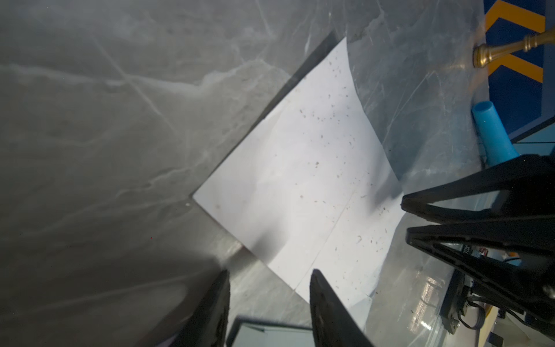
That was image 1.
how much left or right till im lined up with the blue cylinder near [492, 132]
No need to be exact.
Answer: Right: 34 cm
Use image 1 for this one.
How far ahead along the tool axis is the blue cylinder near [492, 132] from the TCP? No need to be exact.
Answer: 23 cm
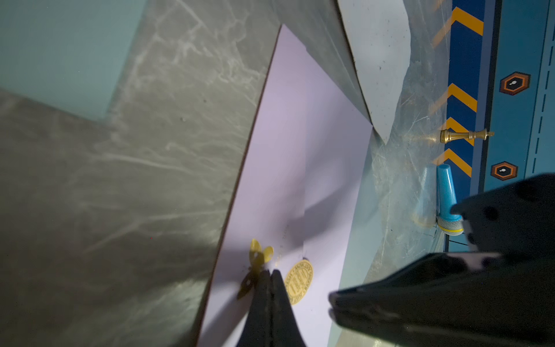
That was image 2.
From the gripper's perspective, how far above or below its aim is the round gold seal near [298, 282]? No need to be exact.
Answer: Down: 2 cm
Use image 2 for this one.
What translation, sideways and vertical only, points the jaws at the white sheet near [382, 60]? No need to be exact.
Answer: Right: 10 cm, then up: 9 cm
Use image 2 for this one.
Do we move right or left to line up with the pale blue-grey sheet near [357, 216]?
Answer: Right
